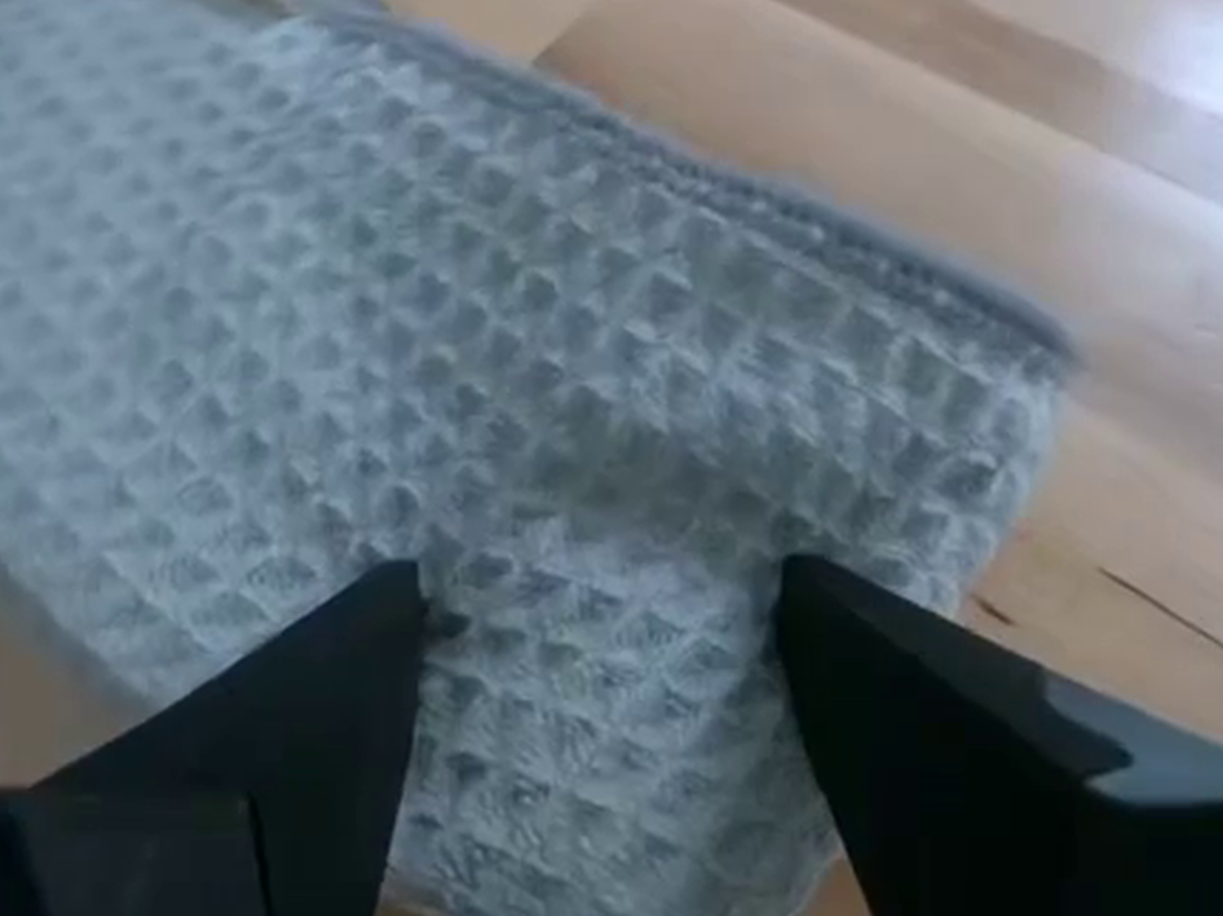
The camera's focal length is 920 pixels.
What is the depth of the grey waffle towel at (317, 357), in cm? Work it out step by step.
True size: about 10.1 cm
Edges: (145, 702), (468, 56)
Size in the image = sqrt((468 - 145)^2 + (702 - 56)^2) = 722 px
Distance = focal length * true size / size in the image = 920 * 10.1 / 722 = 12.9 cm
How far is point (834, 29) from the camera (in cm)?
15.2
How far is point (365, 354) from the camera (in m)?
0.125
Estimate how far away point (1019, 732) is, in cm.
6.5
